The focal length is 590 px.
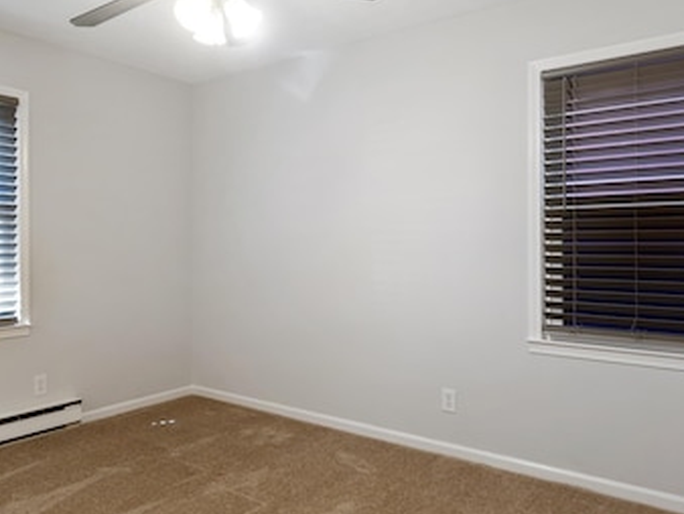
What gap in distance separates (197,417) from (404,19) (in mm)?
2921

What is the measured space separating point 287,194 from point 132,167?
1.17 metres

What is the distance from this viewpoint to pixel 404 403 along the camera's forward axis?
12.1ft

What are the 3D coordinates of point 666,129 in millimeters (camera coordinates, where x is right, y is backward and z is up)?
(1476, -2950, 603)

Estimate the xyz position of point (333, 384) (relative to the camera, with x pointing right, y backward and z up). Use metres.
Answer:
(-0.08, -3.98, -0.85)

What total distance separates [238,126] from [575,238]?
2452 mm

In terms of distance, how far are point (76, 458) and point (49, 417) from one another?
52 cm

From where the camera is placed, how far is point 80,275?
3.79 m

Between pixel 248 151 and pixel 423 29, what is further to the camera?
pixel 248 151

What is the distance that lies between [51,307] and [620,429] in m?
3.29

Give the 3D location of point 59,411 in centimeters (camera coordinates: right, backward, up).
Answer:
(-183, -360, -100)

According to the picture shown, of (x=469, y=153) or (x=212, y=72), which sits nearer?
(x=469, y=153)

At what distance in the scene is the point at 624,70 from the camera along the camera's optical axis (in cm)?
304

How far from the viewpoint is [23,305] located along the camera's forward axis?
11.3 ft

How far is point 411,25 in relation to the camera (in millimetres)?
3557

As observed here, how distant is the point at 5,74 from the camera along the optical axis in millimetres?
3288

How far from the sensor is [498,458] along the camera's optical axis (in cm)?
341

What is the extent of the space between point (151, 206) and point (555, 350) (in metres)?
2.88

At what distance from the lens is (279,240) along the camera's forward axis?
4189 millimetres

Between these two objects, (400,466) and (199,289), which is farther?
(199,289)

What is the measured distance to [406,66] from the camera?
11.8 ft
